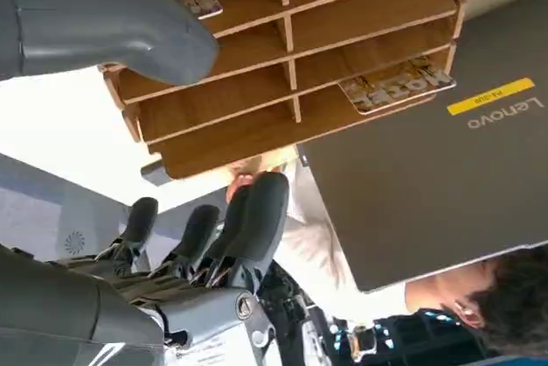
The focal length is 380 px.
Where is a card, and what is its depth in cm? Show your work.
Location: (378, 90)
Endpoints: (350, 99), (442, 70)
Span in the image = √((442 − 350)² + (99 − 70)²) = 96 px
Actual span ≈ 5.4 cm
Depth = focal length × actual span / span in the image = 380 × 5.4 / 96 = 21.4 cm
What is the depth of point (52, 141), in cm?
41.2
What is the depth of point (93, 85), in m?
0.346
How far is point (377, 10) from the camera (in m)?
0.213
